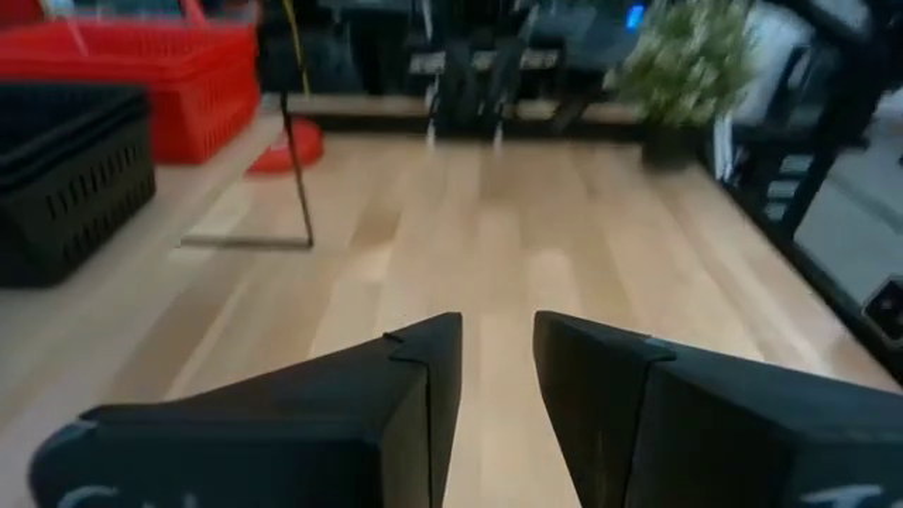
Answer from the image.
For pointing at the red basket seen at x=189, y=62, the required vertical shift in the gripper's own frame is up.
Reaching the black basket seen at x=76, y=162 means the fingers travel 7 inches left, 1 inch up and 4 inches forward.
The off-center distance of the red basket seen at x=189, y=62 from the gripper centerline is 7 inches left.
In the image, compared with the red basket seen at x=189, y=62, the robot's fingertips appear lower.
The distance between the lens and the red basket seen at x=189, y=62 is 11 inches.
